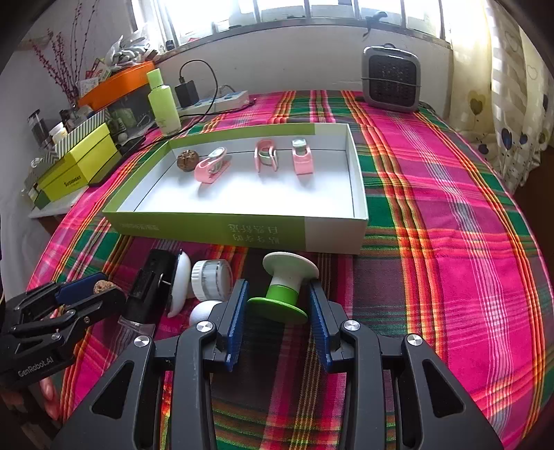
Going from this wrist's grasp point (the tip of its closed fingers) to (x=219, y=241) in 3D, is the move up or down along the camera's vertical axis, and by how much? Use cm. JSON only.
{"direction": "up", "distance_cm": 3.0}

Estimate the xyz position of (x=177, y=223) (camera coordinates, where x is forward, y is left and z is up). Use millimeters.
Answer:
(151, 75, 7)

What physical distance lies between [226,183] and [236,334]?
0.558 ft

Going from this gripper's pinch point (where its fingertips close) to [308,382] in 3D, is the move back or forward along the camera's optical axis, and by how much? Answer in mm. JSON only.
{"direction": "back", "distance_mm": 35}

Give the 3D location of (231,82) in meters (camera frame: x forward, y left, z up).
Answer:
(0.531, 0.134, 0.463)

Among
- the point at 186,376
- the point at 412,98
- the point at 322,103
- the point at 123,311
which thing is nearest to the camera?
the point at 186,376

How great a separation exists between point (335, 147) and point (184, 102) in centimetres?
43.5

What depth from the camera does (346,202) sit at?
173 mm

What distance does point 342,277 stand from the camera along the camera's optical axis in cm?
13.3

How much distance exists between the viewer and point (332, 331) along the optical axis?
75mm

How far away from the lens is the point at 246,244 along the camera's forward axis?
154 mm

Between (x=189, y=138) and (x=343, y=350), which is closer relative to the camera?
(x=343, y=350)

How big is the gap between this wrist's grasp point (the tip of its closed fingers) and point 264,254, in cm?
3.4

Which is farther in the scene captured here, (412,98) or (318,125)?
(412,98)

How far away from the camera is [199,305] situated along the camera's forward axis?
0.369ft

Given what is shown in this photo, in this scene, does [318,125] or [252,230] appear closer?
[252,230]

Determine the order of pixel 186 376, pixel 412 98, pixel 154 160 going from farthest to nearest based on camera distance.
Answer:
pixel 412 98 > pixel 154 160 > pixel 186 376

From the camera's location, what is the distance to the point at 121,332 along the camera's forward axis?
0.123 metres

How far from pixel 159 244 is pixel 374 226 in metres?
0.187

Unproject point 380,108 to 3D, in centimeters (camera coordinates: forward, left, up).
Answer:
(33.5, -21.1, 24.8)

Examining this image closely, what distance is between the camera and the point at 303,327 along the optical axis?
0.116 meters

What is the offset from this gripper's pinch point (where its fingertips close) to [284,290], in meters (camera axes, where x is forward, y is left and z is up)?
(-0.022, -0.004, 0.007)

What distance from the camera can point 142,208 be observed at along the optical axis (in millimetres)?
216

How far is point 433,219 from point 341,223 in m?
0.104

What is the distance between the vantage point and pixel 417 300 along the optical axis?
111 millimetres

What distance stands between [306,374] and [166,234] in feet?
0.500

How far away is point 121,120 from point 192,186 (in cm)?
52.8
